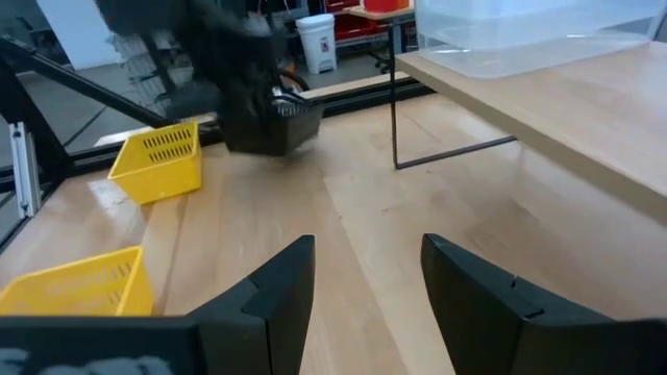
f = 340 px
- Given the spot at [83, 184] and the spot at [561, 254], return the one closer to the camera.
- the spot at [561, 254]
- What is the Euclidean distance between the spot at [524, 283] and the spot at [181, 122]?
- 59.7 centimeters
- I want to know how far the spot at [524, 283] is from the camera.
- 7.0 centimeters
- what is distance of the spot at [631, 308] to the camera
- 24.5 centimeters
- depth from camera for the spot at [43, 274]
- 28.5 centimeters
- I'm wondering how far the spot at [43, 274] is from the spot at [83, 184].
- 31.9 centimeters
- depth of the spot at [181, 122]
- 56.9 centimeters
